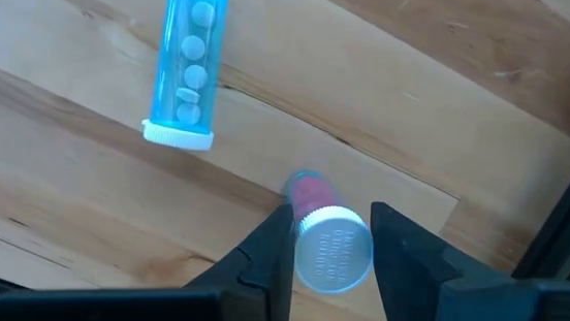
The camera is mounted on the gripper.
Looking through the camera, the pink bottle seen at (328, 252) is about 3.8 in away.
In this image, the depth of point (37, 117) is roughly 5.9 in.
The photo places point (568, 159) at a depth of 6.5 in.
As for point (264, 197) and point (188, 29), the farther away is point (264, 197).
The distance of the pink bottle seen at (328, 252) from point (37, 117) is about 5.5 in.
